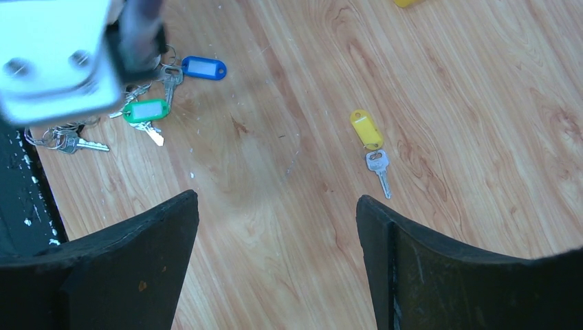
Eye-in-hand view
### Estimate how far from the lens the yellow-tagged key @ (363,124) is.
323 mm

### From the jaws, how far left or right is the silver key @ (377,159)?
right by 102 mm

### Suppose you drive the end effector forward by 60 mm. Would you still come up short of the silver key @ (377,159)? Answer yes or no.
yes

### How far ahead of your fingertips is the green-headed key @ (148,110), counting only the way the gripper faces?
160 mm

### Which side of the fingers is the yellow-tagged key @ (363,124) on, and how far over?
right by 87 mm

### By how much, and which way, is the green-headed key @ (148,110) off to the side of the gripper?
left by 143 mm

